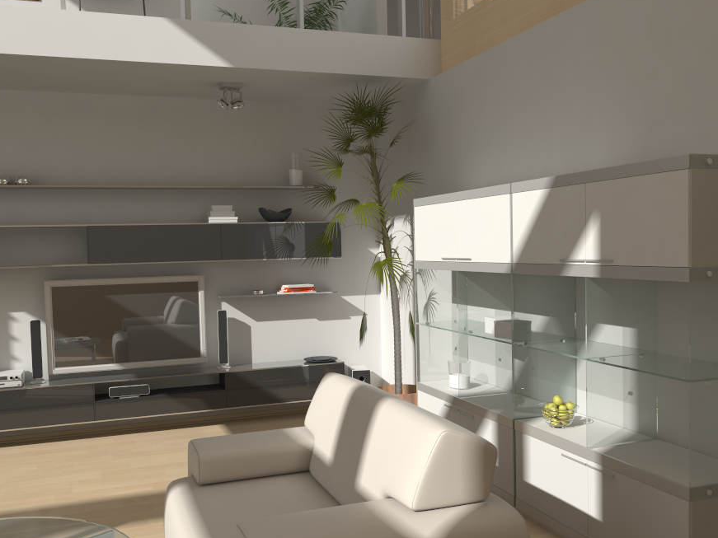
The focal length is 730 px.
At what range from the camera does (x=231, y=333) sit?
6.19 meters

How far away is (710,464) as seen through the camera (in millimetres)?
2789

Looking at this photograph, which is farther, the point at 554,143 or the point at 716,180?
the point at 554,143

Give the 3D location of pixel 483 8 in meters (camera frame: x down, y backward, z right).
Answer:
(-1.77, -5.02, 0.85)

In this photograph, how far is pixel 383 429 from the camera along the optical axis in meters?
2.68

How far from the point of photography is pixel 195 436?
564 centimetres

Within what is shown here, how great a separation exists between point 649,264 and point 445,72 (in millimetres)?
2847

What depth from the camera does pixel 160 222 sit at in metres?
5.97

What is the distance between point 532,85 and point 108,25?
107 inches

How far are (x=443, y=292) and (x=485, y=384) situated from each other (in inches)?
32.0

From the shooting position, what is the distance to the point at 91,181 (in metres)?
5.78

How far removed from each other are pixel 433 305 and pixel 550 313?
1.22 meters

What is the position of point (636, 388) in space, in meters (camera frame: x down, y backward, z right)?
(0.56, -3.41, 1.29)

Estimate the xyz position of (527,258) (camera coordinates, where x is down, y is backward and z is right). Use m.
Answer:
(-0.05, -3.73, 0.86)

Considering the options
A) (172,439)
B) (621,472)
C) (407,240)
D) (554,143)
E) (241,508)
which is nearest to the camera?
(241,508)

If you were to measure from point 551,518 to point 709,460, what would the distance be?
1.04 meters

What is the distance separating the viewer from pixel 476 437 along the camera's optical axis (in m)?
2.43

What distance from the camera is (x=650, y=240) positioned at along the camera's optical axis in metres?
2.92

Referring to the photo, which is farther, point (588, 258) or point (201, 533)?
point (588, 258)

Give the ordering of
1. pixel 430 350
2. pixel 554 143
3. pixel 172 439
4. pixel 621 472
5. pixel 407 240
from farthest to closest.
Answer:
pixel 407 240
pixel 172 439
pixel 430 350
pixel 554 143
pixel 621 472

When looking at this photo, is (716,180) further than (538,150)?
No

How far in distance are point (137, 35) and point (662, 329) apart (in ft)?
12.1

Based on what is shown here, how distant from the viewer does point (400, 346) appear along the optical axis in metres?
5.72
